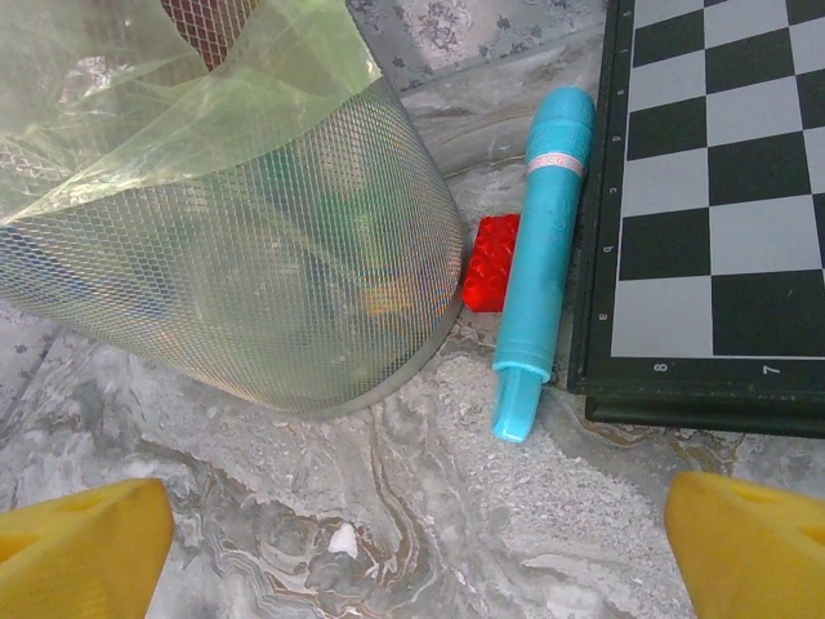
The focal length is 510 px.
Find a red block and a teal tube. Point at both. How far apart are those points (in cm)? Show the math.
Red block: pixel (487, 271), depth ≈ 31.7 cm
Teal tube: pixel (560, 138), depth ≈ 31.6 cm
Difference in the image plane ≈ 9.5 cm
Depth difference = 31.7 − 31.6 = 0.1 cm
Distance = √(difference in the image plane² + depth difference²) = √(9.5² + 0.1²) = 9.5 cm
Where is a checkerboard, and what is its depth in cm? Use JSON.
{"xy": [703, 297], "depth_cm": 22.2}
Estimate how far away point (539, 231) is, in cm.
29.5
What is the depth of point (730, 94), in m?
0.268
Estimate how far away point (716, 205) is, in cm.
24.1
